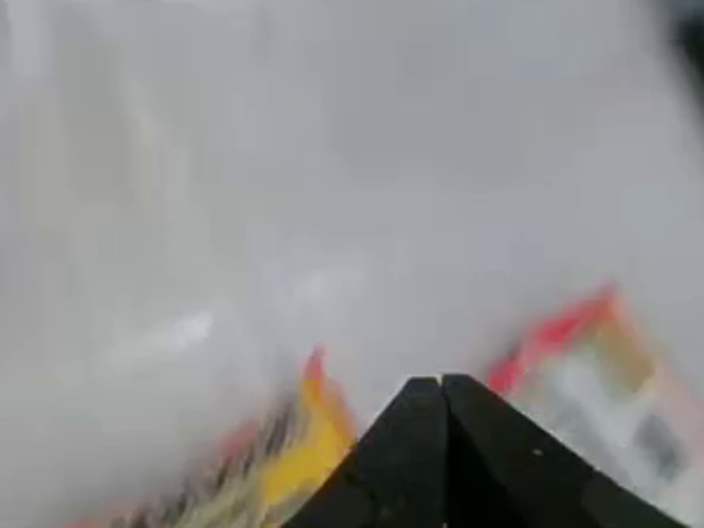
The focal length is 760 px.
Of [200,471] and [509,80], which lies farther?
[509,80]

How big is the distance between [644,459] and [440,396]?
0.295 metres

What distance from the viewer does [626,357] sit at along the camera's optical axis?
36.4 cm

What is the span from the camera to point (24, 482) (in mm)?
281

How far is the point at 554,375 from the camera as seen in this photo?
351 millimetres

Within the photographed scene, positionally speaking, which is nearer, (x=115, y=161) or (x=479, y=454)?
(x=479, y=454)

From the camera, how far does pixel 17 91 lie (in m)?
0.320

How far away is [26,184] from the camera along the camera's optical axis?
31.1cm

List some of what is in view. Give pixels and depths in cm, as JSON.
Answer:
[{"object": "orange-yellow packet", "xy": [210, 482], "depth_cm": 29.6}, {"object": "red-white packet", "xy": [612, 401], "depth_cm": 35.6}]

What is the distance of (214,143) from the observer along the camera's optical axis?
337mm

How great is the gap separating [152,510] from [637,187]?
0.935ft

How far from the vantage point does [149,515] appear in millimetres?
287

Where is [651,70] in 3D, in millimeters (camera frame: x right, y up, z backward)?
(168, 108, -419)

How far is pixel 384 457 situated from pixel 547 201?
31.8 centimetres

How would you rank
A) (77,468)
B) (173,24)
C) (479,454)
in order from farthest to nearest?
(173,24), (77,468), (479,454)

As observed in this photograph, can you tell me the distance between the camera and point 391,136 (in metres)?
0.362

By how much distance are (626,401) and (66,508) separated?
253 millimetres

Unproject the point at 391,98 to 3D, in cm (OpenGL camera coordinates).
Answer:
(1.9, 8.0, -36.8)
